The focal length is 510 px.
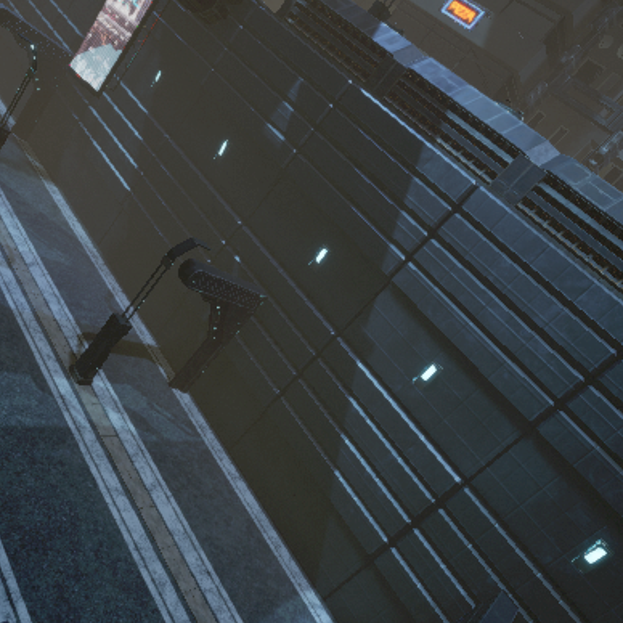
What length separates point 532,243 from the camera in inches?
559

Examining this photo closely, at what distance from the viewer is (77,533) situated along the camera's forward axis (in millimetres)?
11010

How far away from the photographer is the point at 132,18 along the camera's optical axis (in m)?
25.7

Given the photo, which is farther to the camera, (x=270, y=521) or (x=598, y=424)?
(x=270, y=521)

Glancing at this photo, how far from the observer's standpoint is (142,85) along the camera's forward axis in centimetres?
2439

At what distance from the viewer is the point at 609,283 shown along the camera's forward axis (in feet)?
45.4

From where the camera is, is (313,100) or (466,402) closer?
(466,402)

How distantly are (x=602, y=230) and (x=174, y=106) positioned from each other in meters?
17.4

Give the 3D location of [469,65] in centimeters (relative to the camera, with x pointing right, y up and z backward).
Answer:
(777, 1185, -2749)

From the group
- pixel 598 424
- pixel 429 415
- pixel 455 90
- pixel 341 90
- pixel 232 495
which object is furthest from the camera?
pixel 341 90

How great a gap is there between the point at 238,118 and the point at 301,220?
207 inches

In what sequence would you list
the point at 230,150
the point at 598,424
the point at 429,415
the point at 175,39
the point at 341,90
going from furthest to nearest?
the point at 175,39 → the point at 230,150 → the point at 341,90 → the point at 429,415 → the point at 598,424

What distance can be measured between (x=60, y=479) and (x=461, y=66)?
2622cm

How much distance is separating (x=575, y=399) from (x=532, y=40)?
19673 mm

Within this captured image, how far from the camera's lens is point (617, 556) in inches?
461

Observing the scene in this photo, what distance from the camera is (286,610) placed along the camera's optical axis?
13574 mm

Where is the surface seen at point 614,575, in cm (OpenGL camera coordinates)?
(726, -636, -1164)

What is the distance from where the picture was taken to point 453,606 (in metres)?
13.0

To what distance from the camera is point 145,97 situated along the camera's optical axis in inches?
950

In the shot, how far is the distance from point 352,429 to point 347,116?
10.5m

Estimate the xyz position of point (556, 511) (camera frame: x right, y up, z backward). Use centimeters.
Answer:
(622, -512, -1255)

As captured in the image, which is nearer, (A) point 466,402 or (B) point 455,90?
(A) point 466,402

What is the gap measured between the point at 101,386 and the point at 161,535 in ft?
18.1
